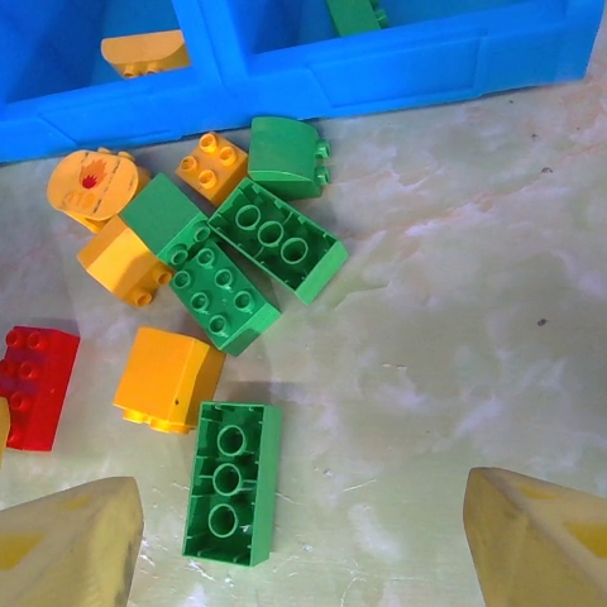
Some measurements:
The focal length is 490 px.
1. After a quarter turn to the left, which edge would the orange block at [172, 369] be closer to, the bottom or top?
bottom
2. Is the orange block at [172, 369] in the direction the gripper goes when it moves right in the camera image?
no
